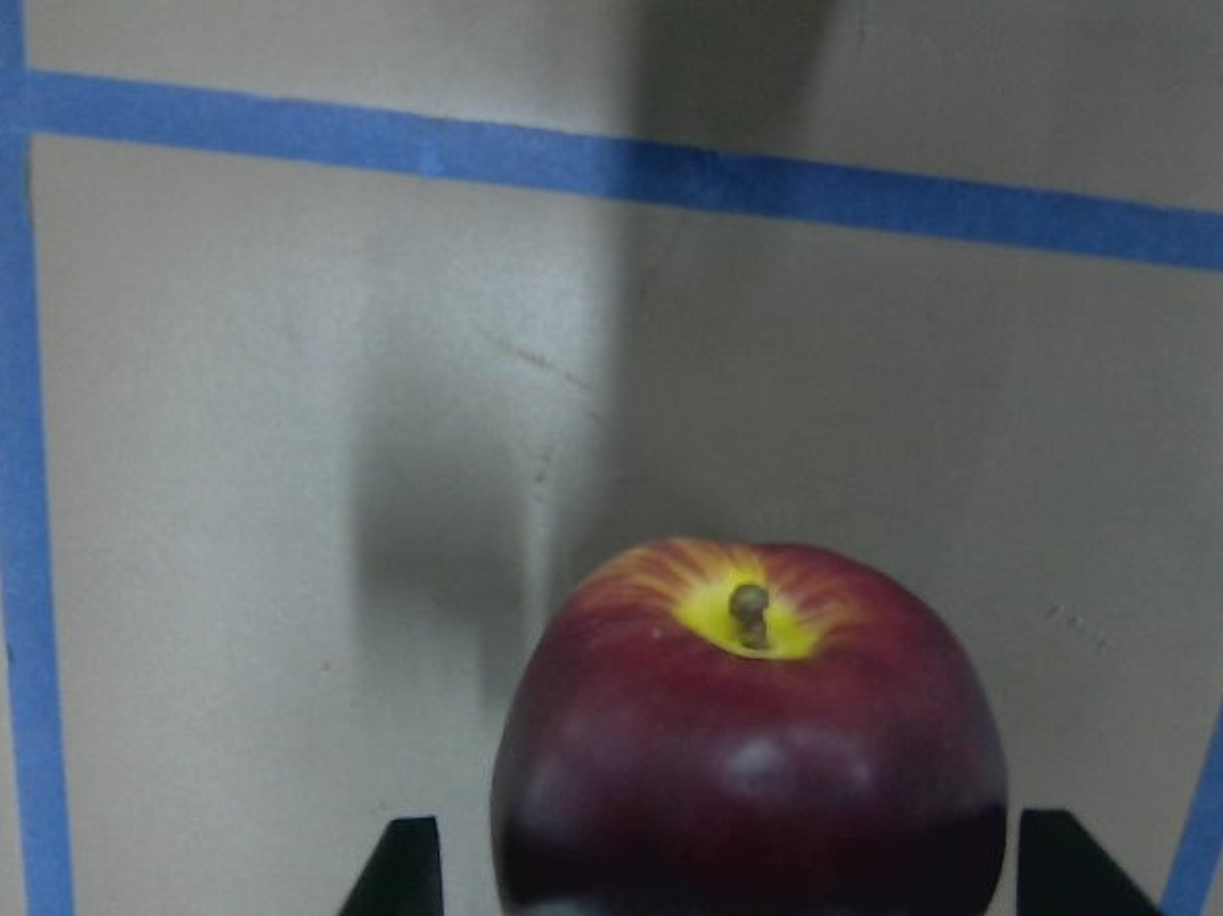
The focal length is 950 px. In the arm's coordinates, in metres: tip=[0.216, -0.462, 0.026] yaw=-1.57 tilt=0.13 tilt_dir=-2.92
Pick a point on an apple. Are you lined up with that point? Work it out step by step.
Apple: at (747, 777)
Where the gripper would land: (723, 834)
Offset right in the image ≈ 0.001 m
Offset up in the image ≈ 0.025 m
Image right, in the arm's axes = (cos(yaw), sin(yaw)) = (cos(-1.57), sin(-1.57)) = (0.001, -1.000)
Image up, in the arm's axes = (-sin(yaw), cos(yaw)) = (1.000, 0.001)
Move = offset right · image right + offset up · image up = 0.001 · (0.001, -1.000) + 0.025 · (1.000, 0.001) = (0.025, -0.001) m
Goal = tip + move = (0.216, -0.462) + (0.025, -0.001) = (0.241, -0.463) m
Length of the move = √(0.025² + (-0.001)²) = 0.025 m
Lined up (within 0.02 m)? 0.025 ≥ 0.02, so no
